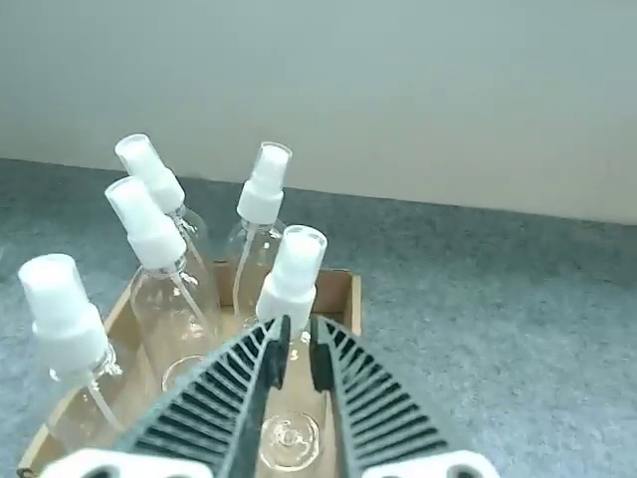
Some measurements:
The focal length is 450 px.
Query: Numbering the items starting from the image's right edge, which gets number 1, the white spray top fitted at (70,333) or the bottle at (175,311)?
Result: the bottle
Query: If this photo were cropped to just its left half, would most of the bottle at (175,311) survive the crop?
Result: yes
